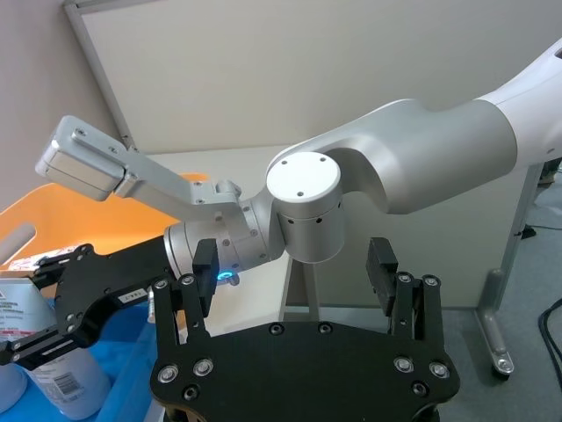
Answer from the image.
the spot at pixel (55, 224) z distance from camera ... 19 inches
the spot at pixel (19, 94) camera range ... 24 inches
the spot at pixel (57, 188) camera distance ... 19 inches
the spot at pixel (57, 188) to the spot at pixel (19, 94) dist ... 10 inches
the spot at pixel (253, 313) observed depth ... 17 inches
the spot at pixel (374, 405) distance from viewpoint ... 4 inches
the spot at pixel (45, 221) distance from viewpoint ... 19 inches
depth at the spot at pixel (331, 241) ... 11 inches
